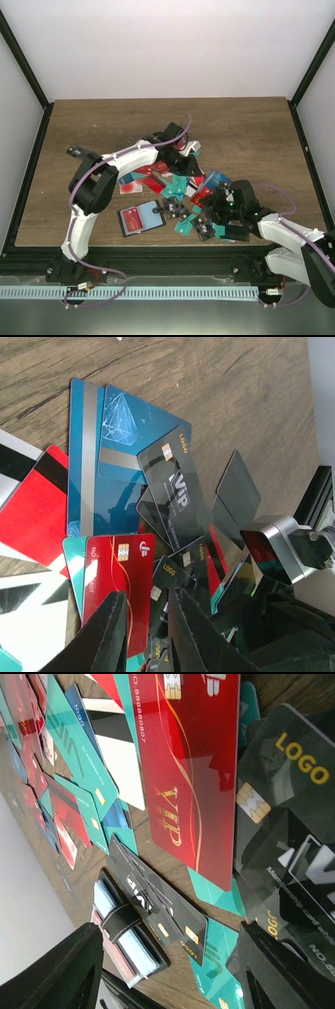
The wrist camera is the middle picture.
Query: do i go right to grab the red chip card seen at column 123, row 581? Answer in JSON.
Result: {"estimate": false}
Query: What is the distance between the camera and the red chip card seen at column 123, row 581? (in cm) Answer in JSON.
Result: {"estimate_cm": 17.9}
